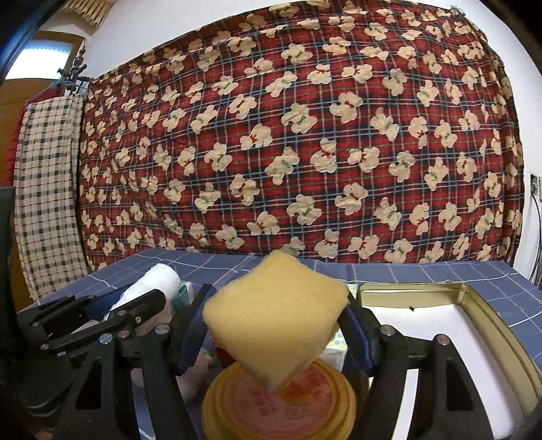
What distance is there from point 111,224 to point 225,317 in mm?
854

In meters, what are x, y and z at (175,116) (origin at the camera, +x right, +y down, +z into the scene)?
(-0.273, -0.325, 0.468)

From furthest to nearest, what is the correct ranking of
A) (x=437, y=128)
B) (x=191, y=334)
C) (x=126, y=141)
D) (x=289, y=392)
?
(x=126, y=141) → (x=437, y=128) → (x=289, y=392) → (x=191, y=334)

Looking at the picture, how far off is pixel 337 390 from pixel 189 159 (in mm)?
545

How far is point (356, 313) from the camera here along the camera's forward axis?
0.085m

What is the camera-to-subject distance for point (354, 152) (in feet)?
1.329

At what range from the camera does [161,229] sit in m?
0.600

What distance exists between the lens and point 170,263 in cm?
48.7

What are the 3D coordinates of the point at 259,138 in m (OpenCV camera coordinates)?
(-0.031, -0.212, 0.432)

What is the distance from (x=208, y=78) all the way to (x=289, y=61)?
0.741 ft

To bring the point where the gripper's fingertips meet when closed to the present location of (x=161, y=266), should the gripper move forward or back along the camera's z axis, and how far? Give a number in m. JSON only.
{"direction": "forward", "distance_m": 0.034}

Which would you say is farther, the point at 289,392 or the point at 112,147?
the point at 112,147

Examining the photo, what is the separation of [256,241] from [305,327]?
1.429 ft

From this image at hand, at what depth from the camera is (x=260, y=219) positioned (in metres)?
0.489

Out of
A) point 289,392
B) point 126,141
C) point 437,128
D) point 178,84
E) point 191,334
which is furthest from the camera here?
point 126,141

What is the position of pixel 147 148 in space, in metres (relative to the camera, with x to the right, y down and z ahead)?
(-0.380, -0.257, 0.508)

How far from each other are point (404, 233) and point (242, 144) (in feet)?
1.444

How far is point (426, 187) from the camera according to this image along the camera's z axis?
391mm

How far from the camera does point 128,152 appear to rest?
53.2 cm

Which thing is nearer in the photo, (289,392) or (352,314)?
(352,314)

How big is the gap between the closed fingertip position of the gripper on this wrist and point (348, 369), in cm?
13.8

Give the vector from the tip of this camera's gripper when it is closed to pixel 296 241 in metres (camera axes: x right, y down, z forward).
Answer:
(0.054, -0.016, 0.364)

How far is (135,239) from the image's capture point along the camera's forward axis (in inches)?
25.76

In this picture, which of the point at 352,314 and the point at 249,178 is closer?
the point at 352,314

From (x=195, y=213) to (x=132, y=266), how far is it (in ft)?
0.752

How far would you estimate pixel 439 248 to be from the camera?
41.3cm

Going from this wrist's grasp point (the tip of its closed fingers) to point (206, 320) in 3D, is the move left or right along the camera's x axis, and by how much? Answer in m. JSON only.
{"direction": "left", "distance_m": 0.032}
